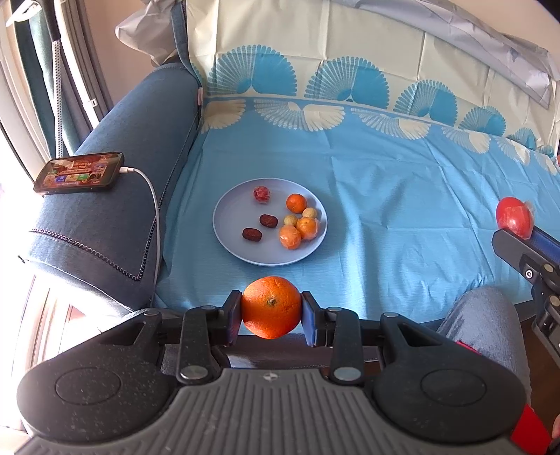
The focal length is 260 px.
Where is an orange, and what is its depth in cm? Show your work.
Position in the image: (271, 302)
Opposite edges: (271, 276), (271, 338)
Apparent size = 338 - 276 = 62 px
Physical size: about 3.4 cm
Distance from the camera = focal length * physical size / apparent size = 260 * 3.4 / 62 = 14.3 cm
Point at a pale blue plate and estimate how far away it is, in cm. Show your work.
Position in the image: (238, 210)
Opposite edges: (212, 222), (327, 222)
Apparent size = 327 - 212 = 115 px
Physical size: about 19.8 cm
Distance from the camera = focal length * physical size / apparent size = 260 * 19.8 / 115 = 44.8 cm
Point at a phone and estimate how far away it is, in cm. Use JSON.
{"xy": [96, 171], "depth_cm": 31.6}
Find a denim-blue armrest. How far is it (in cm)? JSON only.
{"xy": [96, 240], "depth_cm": 28.0}
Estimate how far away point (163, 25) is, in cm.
52.7
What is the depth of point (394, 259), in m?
0.426
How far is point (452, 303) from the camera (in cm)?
37.4
